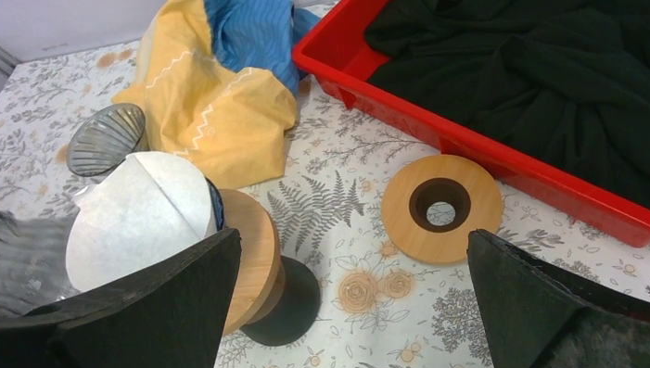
Input: How far into the scene is the spot at <574, 103>, counting from the camera, in metres?
Output: 0.347
Input: The spot at <528, 166> is how far from the camera, in metres?
Output: 0.328
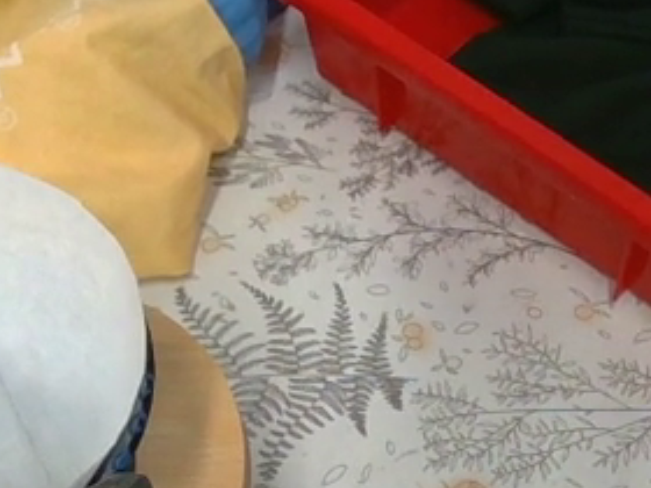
Input: How far into the scene is the spot at <580, 277>, counting from the camera, in metres?
Output: 0.458
Input: The spot at <468, 154> is how far from the camera, in metres?
Output: 0.471
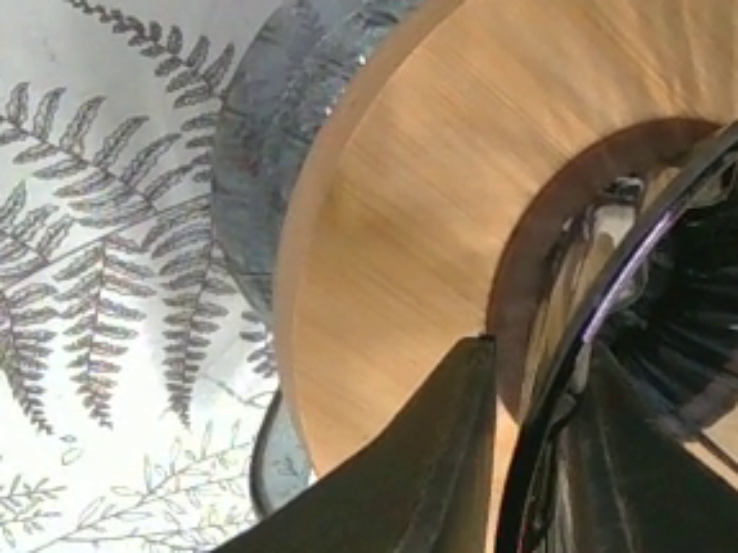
Input: How far into the scene is the spot at <374, 104>, counting from the camera, in metres?
Output: 0.151
Input: The spot at <574, 183> is how far from the camera, in metres?
Output: 0.163
